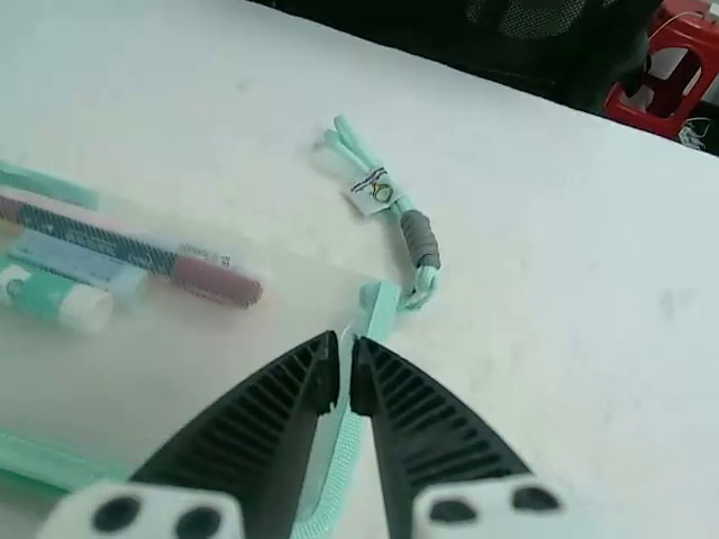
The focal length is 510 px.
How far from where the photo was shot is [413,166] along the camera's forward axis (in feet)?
1.091

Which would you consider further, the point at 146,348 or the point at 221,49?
the point at 221,49

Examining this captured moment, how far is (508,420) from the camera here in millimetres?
233

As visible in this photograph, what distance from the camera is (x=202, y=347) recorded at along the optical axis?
0.224 metres

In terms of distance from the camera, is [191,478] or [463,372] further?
[463,372]

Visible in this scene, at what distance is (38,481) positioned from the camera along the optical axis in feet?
0.587

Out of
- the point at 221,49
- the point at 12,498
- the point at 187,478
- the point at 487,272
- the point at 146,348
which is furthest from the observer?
the point at 221,49

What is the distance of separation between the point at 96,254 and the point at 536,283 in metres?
0.229

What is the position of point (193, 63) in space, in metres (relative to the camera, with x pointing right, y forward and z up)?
(-0.123, 0.353, 0.143)

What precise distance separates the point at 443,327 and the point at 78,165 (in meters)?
0.215

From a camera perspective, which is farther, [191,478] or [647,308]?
[647,308]

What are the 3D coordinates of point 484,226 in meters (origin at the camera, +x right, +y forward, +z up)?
(0.070, 0.311, 0.027)

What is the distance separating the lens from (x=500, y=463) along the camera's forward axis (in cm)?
8.8

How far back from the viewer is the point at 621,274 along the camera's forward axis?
310 millimetres

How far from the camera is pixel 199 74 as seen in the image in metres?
0.346

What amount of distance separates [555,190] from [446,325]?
0.490 ft

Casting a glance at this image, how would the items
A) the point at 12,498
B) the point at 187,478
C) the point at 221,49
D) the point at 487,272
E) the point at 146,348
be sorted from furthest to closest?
the point at 221,49, the point at 487,272, the point at 146,348, the point at 12,498, the point at 187,478

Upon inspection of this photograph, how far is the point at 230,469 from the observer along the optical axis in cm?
8.7

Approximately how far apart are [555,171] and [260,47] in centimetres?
23.6

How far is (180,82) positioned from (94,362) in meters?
0.206

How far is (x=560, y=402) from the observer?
245 millimetres

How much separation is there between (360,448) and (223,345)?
0.252ft

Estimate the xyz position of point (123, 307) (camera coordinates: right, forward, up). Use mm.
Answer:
(-111, 229, -17)
